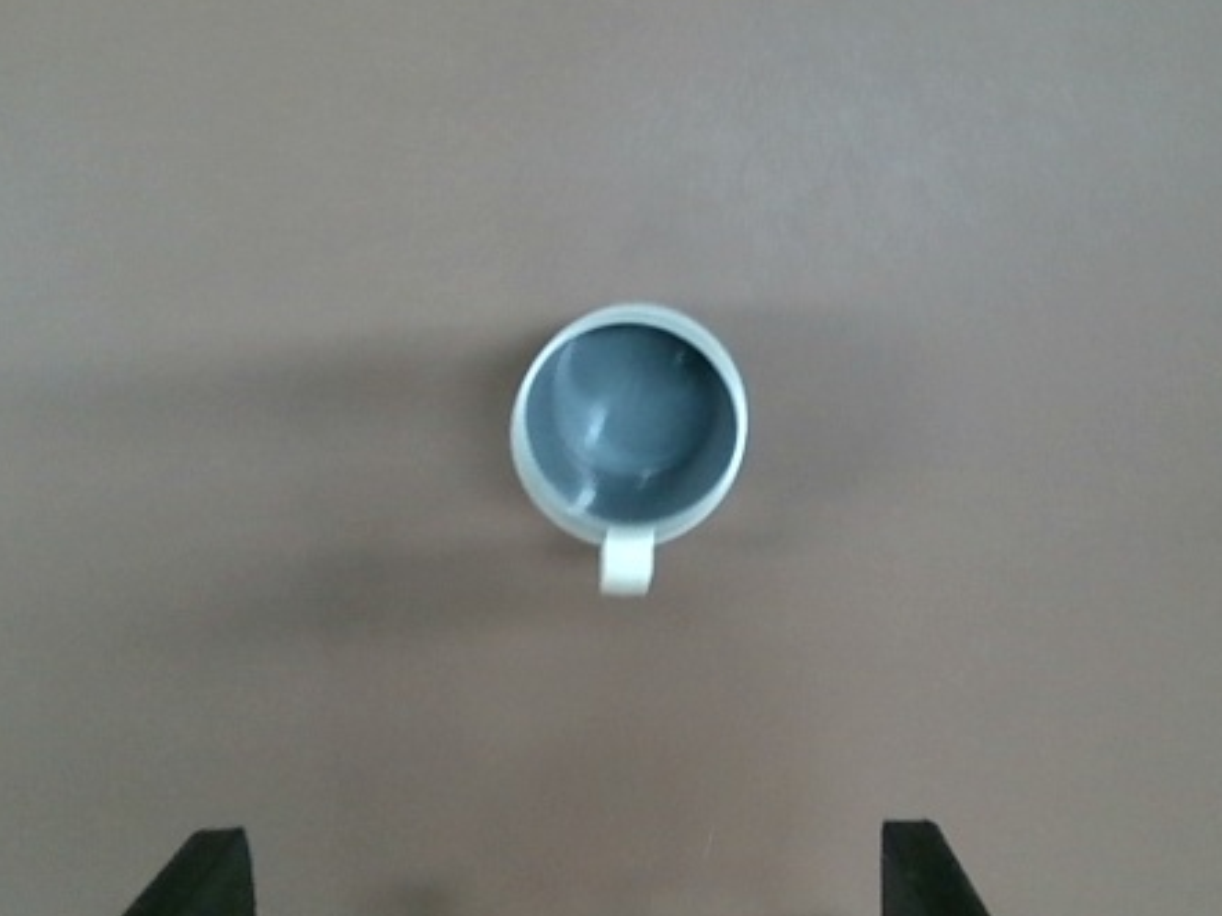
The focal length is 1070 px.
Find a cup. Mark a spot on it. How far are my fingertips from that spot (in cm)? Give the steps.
Where the fingertips would meet: pixel (568, 842), depth ≈ 16.4 cm
Cup: pixel (627, 429), depth ≈ 46.2 cm
Forward = object depth - fingertip depth = 46.2 - 16.4 = 29.8 cm
Right of the fingertips ≈ 0.6 cm
Down from the fingertips ≈ -7.1 cm
Distance = sqrt(forward^2 + right^2 + down^2) = sqrt(29.8^2 + 0.6^2 + (-7.1)^2) = 30.6 cm
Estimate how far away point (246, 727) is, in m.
0.508
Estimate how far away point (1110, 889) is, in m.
0.511
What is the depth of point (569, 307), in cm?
46.5
